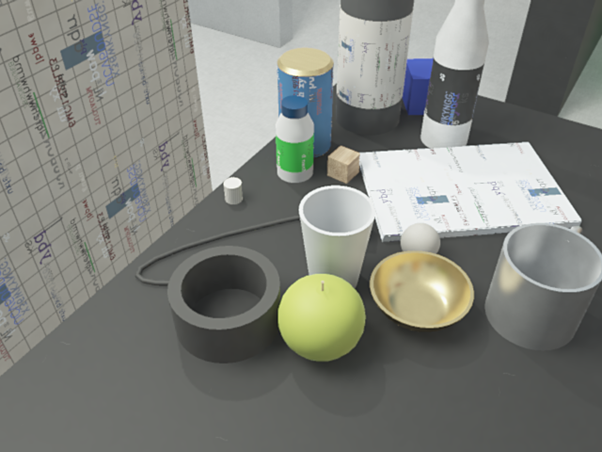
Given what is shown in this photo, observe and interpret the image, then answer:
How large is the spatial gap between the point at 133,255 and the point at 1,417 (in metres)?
0.726

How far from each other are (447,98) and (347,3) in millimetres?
162

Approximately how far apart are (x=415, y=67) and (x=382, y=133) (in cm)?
10.8

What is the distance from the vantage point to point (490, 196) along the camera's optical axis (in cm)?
68.0

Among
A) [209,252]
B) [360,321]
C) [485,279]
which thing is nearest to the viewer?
[360,321]

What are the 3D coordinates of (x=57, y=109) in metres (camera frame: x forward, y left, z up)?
(0.913, 0.371, 0.177)

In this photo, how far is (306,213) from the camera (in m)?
0.554

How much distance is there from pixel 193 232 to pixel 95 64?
44.4 centimetres

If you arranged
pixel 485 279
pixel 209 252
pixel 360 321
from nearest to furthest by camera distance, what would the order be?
pixel 360 321
pixel 209 252
pixel 485 279

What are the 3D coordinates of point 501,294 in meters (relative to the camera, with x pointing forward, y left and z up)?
(0.527, -0.178, -0.060)

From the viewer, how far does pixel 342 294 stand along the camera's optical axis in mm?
496

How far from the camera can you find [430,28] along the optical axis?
8.157 ft

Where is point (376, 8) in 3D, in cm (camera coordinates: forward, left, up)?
(67.7, -8.6, 24.6)

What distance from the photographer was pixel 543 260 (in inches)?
22.38

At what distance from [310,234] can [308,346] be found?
0.324ft

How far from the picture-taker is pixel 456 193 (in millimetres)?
684

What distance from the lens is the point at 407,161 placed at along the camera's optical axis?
0.730 metres

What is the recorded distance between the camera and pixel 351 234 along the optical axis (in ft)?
1.688

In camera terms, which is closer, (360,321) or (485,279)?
(360,321)

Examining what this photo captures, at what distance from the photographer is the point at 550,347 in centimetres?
53.2

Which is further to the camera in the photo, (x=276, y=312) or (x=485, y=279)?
(x=485, y=279)

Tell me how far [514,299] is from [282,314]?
0.200 metres
